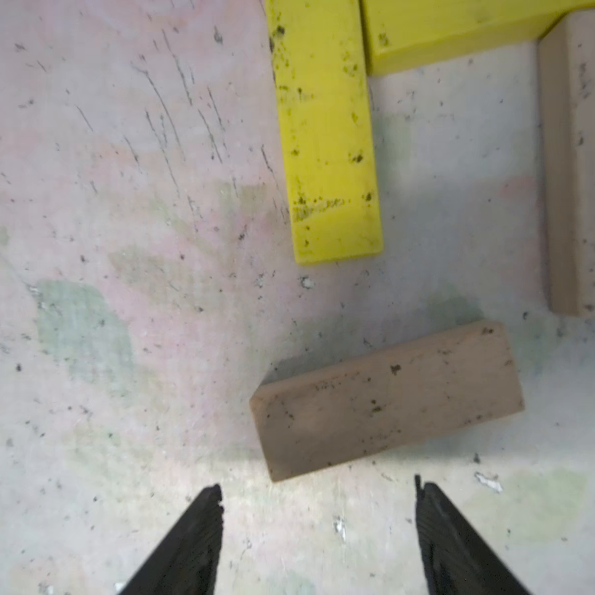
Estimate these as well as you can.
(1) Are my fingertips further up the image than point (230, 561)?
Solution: Yes
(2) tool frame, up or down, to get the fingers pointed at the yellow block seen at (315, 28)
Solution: Up
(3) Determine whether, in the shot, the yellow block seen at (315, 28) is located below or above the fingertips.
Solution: Above
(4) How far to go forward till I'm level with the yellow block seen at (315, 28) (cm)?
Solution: Approx. 6.8 centimetres
